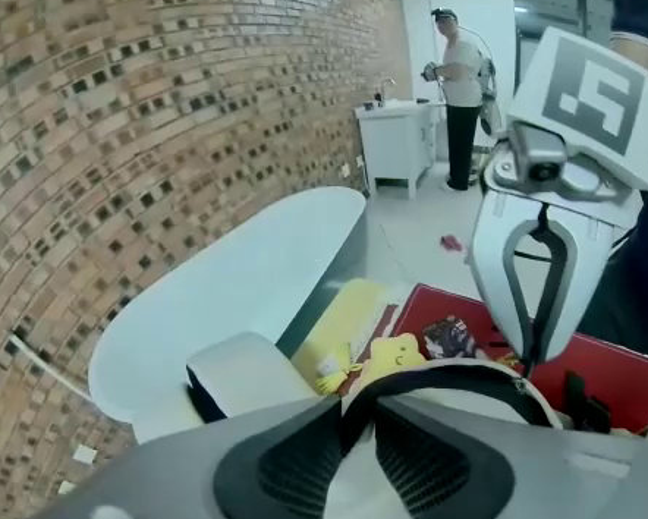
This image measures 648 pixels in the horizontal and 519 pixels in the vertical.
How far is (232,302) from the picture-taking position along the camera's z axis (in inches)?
34.74

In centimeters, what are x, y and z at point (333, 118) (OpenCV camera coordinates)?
(4.7, -103.9, 151.5)

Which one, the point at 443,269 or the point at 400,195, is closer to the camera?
the point at 443,269

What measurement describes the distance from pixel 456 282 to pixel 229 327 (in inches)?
47.76

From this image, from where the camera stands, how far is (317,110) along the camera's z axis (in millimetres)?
1373

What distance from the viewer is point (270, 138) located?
3.769 ft

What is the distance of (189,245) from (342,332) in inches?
35.85

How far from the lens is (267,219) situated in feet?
3.751

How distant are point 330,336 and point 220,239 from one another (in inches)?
36.26

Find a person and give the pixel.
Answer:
(464, 74)

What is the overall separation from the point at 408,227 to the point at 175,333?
1615 mm

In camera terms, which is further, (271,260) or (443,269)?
(443,269)

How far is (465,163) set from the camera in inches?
69.51

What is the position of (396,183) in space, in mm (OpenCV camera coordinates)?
(746, -814, 2233)

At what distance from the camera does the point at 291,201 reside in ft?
4.012

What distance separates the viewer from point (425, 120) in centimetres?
190.6

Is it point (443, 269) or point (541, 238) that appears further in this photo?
point (443, 269)

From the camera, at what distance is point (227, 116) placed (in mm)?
926
